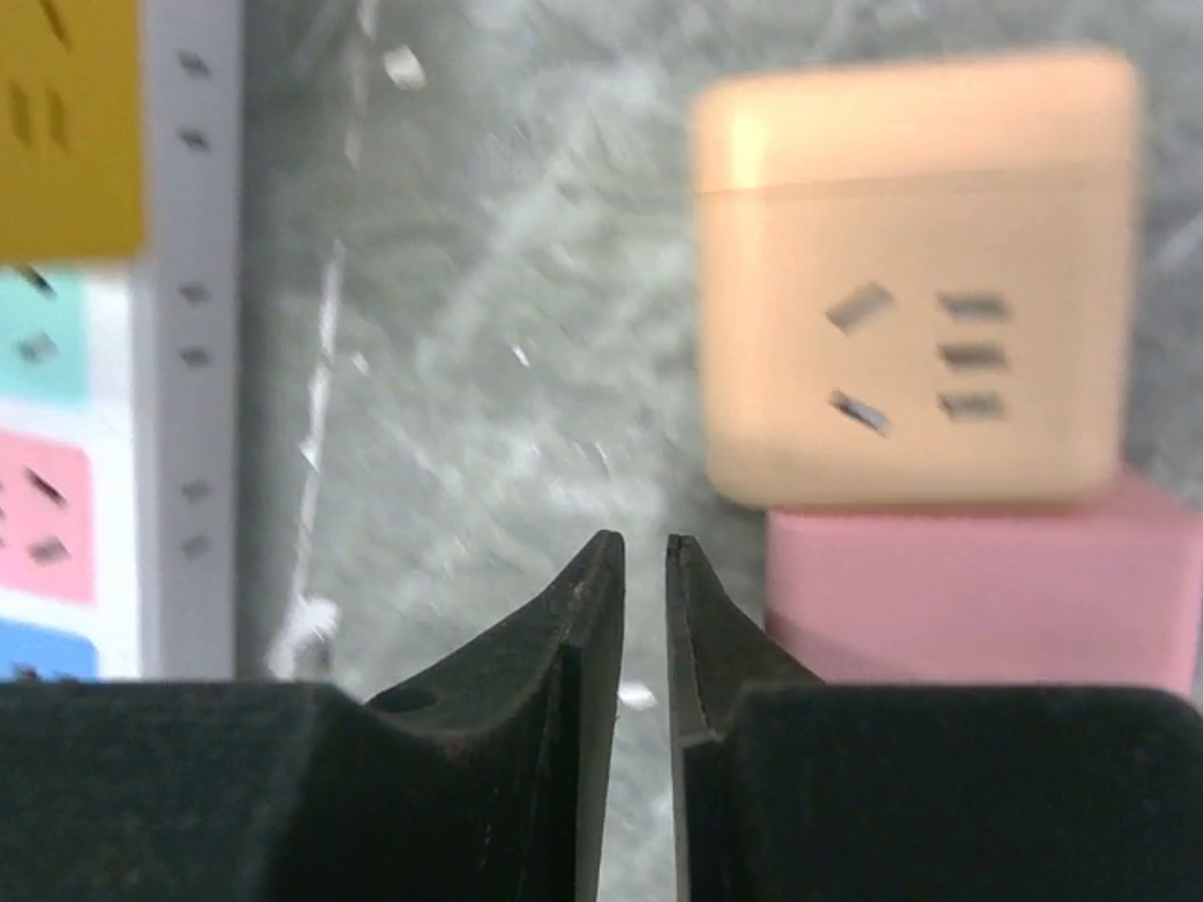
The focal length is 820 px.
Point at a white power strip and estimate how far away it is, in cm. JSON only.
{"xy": [47, 367], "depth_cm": 15.4}
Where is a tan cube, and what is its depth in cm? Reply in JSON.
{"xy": [916, 188], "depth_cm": 10.0}
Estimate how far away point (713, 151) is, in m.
0.106
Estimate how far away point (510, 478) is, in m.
0.180
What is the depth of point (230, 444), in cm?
18.0
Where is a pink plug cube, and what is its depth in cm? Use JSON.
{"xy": [1015, 596], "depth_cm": 10.8}
